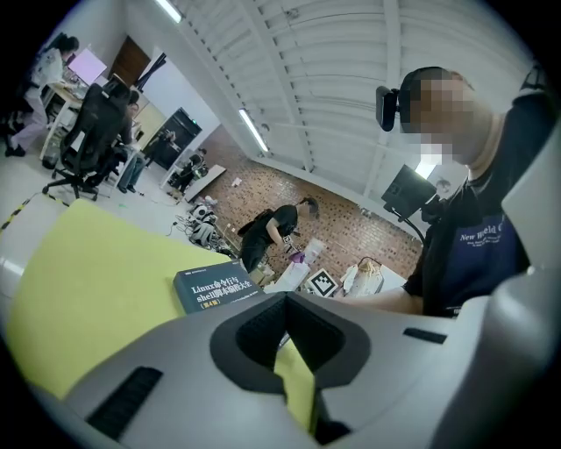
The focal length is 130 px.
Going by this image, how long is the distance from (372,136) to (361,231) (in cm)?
164.9

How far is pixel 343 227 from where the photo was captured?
2.482m

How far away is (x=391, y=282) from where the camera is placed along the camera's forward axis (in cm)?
154.2

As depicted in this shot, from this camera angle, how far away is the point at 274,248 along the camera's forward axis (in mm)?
2826

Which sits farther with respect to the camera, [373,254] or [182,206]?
[182,206]

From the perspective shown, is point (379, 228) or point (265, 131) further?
point (265, 131)

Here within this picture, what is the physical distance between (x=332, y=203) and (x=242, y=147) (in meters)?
3.178

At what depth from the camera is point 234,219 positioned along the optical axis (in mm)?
3471

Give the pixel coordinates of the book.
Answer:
[215, 288]

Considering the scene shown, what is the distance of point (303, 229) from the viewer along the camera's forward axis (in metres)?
2.748

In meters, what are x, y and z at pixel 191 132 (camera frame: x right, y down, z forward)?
(-5.212, -5.295, 5.743)

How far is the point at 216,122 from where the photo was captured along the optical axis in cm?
619.8

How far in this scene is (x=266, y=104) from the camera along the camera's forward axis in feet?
7.016

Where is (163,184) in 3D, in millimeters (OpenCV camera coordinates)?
(-3227, -1114, 2779)

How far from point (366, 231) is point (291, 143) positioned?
2607mm

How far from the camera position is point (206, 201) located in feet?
12.056

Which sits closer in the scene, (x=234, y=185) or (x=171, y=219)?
(x=171, y=219)

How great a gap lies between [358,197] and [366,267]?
59.05 inches
